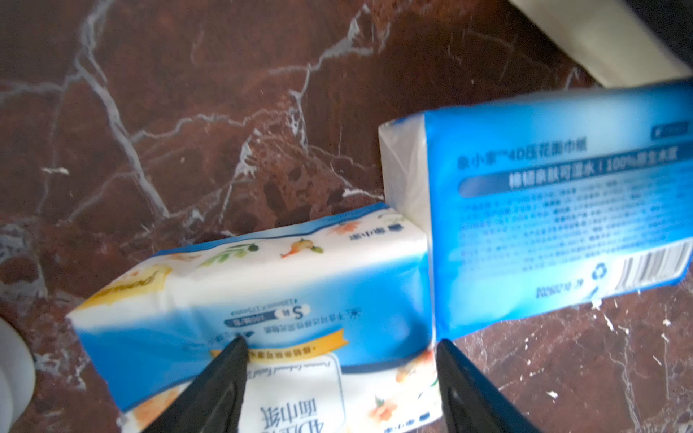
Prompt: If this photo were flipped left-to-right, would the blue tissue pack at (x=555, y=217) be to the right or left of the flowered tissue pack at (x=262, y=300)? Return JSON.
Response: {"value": "left"}

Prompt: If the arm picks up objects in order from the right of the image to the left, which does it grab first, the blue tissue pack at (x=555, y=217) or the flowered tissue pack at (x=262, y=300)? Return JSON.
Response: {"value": "the blue tissue pack"}

